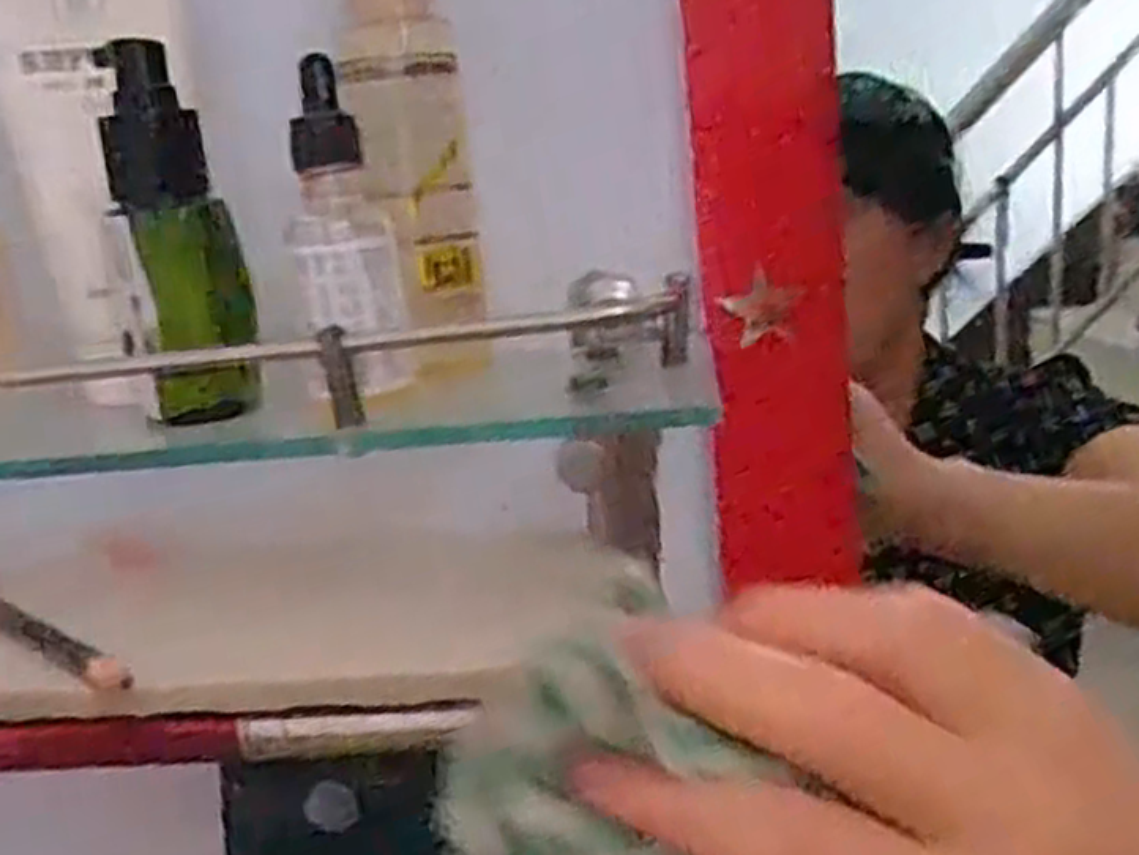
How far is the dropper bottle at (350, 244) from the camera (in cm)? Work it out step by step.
Edges: (302, 57), (387, 393)
Actual size ≈ 10.1 cm
Size in the image = √((387 - 302)² + (393 - 57)²) = 347 px
Focal length ≈ 1200 px
Depth = focal length × actual size / size in the image = 1200 × 10.1 / 347 = 34.9 cm
